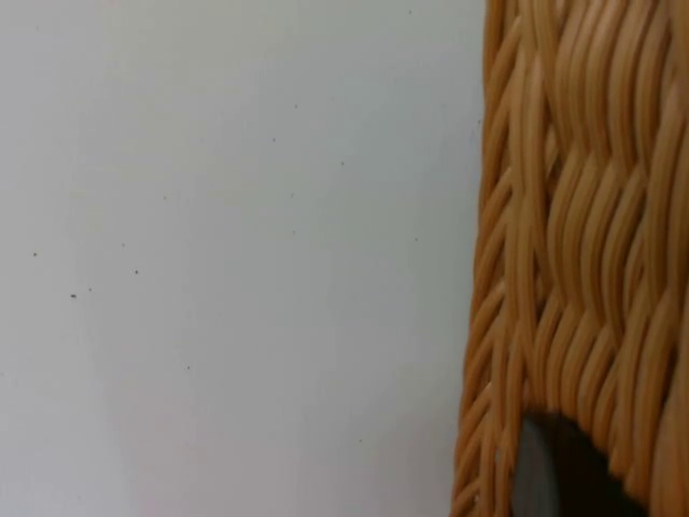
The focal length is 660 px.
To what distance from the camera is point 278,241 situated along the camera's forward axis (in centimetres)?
20.5

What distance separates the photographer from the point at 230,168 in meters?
0.194

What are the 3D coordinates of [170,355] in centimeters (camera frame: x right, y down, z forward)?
(-5.2, 2.5, 19.6)

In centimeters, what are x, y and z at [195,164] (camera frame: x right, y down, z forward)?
(-4.4, -3.0, 18.9)

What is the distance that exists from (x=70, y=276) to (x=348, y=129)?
0.093m

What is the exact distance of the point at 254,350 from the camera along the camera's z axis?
20.7 cm

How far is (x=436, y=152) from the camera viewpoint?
0.741 feet

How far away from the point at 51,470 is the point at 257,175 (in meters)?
0.102

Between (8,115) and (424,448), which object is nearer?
(8,115)

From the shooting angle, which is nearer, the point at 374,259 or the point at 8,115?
the point at 8,115

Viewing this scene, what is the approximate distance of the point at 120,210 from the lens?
0.182 metres

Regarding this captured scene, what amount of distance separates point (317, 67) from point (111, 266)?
8.4 cm

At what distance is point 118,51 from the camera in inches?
6.89

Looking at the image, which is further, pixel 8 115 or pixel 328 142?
pixel 328 142

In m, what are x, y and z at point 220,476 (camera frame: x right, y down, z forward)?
(-0.040, 0.065, 0.210)

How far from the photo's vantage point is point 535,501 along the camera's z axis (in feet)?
0.349

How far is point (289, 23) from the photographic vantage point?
0.638 ft

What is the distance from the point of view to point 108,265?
0.183 m

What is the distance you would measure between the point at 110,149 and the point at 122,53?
2.5cm

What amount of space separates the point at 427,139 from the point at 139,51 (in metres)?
0.096

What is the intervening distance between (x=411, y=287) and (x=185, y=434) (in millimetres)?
89
